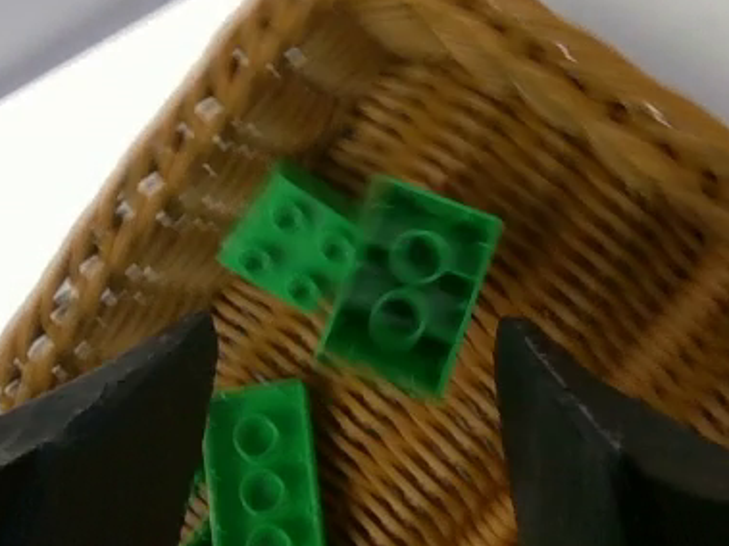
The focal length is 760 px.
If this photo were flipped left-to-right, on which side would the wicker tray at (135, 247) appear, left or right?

Right

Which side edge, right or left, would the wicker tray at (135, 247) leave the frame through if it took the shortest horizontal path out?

Left

